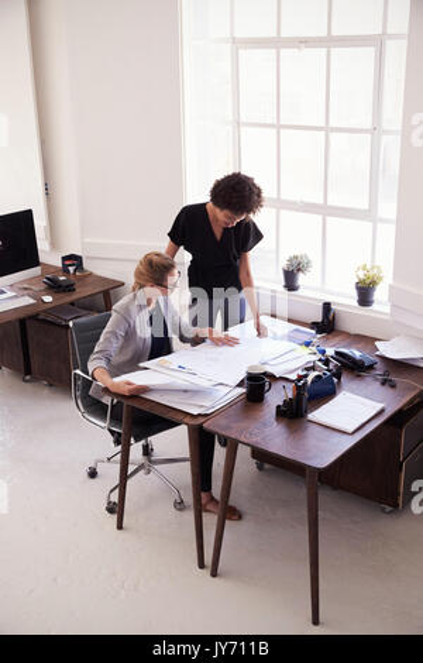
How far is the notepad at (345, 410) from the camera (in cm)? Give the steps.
Edge pixels: (307, 418), (384, 405)
True span ≈ 32.4 cm
Apparent span = √((384 − 307)² + (418 − 405)²) = 78 px
Focal length ≈ 800 px
Depth = focal length × true span ÷ apparent span = 800 × 32.4 ÷ 78 = 332.3 cm
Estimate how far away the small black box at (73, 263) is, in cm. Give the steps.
Edge pixels: (61, 263), (83, 263)
True span ≈ 15.4 cm
Apparent span = 83 − 61 = 22 px
Depth = focal length × true span ÷ apparent span = 800 × 15.4 ÷ 22 = 560.0 cm
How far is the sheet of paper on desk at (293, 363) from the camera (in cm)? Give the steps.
Edge pixels: (265, 367), (316, 358)
True span ≈ 24.3 cm
Apparent span = √((316 − 265)² + (367 − 358)²) = 52 px
Depth = focal length × true span ÷ apparent span = 800 × 24.3 ÷ 52 = 373.8 cm
